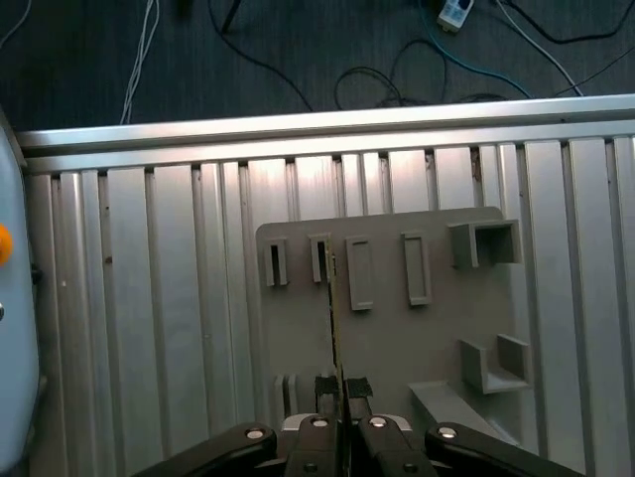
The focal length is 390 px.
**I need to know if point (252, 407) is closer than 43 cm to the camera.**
Yes.

